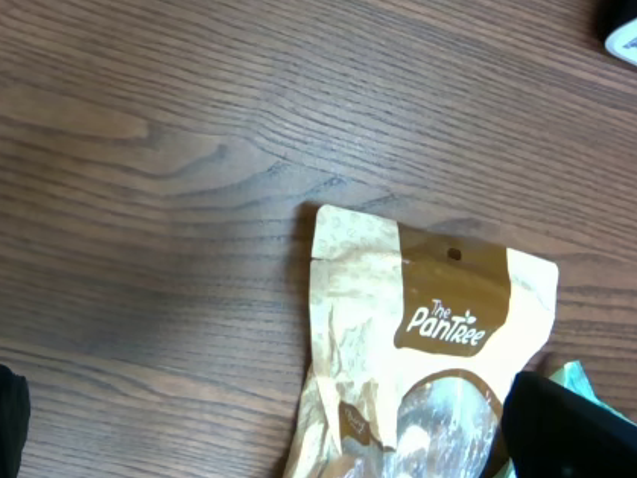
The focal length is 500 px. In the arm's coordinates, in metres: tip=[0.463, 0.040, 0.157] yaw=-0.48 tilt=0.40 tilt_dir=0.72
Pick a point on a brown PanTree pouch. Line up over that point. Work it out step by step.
Brown PanTree pouch: pixel (434, 302)
Where the gripper would land: (208, 257)
Offset right in the picture ≈ 0.105 m
Offset up in the picture ≈ -0.016 m
Picture right, in the arm's axes = (cos(yaw), sin(yaw)) = (cos(-0.48), sin(-0.48)) = (0.887, -0.462)
Picture up, in the arm's axes = (-sin(yaw), cos(yaw)) = (0.462, 0.887)
Move = offset right * picture right + offset up * picture up = 0.105 * (0.887, -0.462) + (-0.016) * (0.462, 0.887) = (0.086, -0.063) m
New position = tip + move = (0.463, 0.040) + (0.086, -0.063) = (0.549, -0.023) m
Length of the move = sqrt(0.086^2 + (-0.063)^2) = 0.107 m
Already lined up (within 0.02 m)? 0.107 >= 0.02, so no
